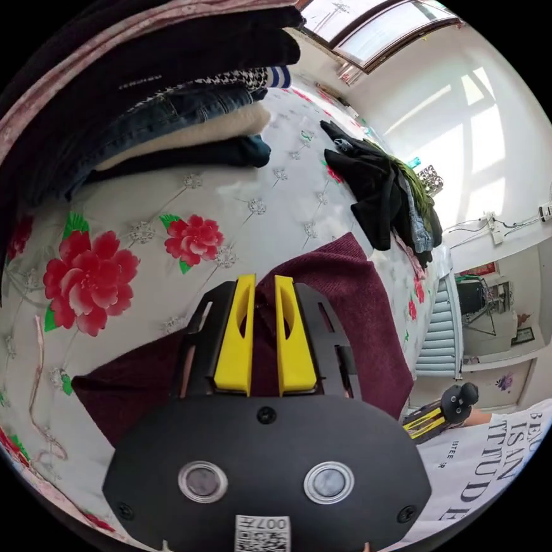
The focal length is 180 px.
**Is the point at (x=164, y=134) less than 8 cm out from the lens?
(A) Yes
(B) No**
(B)

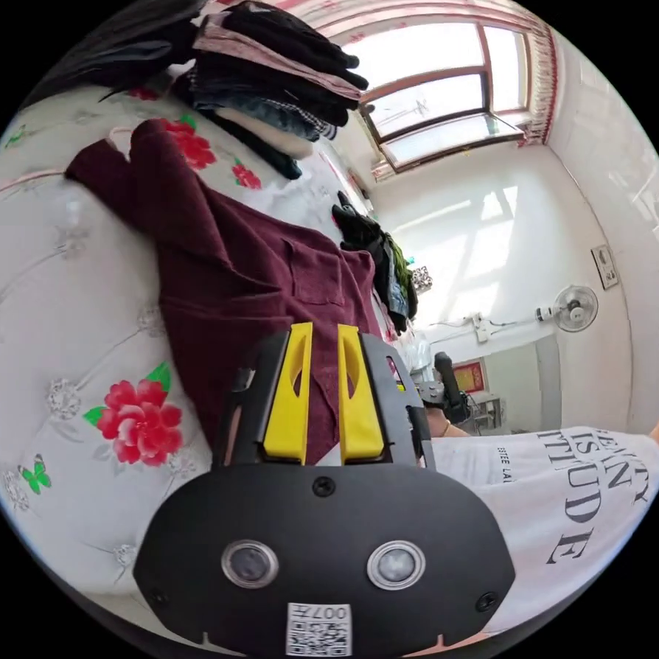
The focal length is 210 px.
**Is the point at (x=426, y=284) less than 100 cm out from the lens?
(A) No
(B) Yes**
(A)

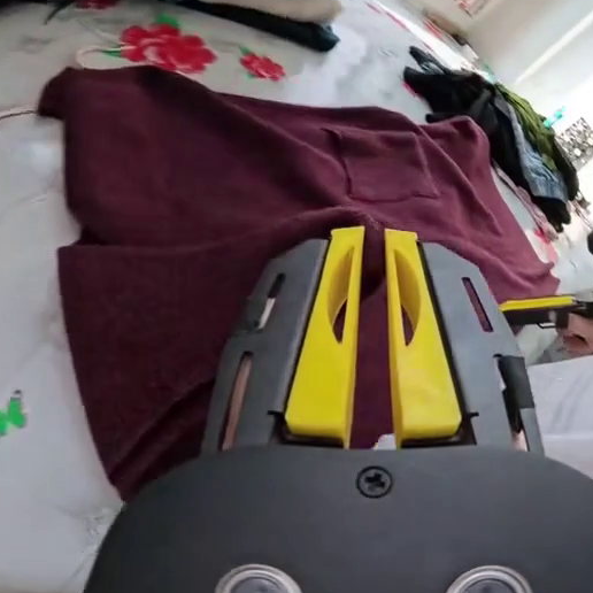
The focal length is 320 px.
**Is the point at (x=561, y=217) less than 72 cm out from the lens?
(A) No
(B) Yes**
(A)

